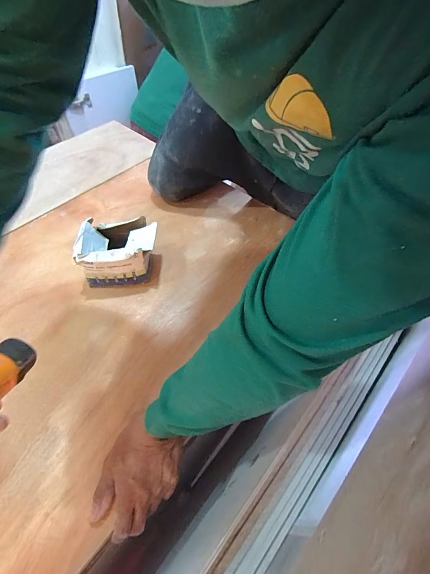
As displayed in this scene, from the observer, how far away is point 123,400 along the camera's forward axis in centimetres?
50.2

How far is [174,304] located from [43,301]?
26.0 centimetres

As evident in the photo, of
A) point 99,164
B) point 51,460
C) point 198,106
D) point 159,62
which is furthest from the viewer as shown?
point 159,62

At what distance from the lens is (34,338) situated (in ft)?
1.826

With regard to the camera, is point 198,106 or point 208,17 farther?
point 198,106

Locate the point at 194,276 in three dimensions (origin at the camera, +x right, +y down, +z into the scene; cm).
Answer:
(-4.4, -2.3, 65.8)

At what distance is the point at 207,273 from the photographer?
666 mm

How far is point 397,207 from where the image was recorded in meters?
0.150

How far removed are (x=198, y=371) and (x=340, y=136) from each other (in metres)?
0.260

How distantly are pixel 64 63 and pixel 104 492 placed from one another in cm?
51.2

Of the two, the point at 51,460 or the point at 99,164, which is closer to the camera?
the point at 51,460

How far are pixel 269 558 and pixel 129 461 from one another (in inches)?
8.24

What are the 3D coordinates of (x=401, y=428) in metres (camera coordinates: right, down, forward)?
(0.148, 0.112, 0.241)

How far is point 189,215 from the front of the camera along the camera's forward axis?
2.505 feet

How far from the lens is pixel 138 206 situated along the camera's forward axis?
78.4 cm

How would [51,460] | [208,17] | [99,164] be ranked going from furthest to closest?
[99,164], [51,460], [208,17]

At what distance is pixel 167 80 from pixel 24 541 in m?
1.756

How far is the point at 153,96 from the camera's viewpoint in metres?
1.567

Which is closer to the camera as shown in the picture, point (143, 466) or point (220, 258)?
point (143, 466)

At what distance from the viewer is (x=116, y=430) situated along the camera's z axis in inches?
18.83

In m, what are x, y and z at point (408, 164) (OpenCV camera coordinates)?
(0.090, -0.057, 0.141)

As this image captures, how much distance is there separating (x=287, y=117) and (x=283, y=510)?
45.2 cm

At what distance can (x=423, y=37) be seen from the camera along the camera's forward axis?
119mm
